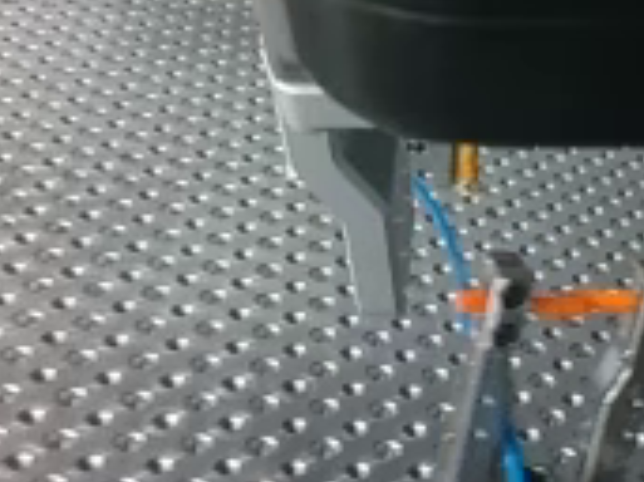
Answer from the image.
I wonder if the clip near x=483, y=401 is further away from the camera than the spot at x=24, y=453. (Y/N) N.
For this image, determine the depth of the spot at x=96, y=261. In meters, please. 0.457 m.
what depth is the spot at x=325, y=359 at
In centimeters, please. 41.4 cm.
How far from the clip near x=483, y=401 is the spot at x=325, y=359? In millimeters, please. 238 mm.
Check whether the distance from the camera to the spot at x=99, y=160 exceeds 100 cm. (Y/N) N.
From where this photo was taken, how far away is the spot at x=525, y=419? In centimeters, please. 39.5 cm.
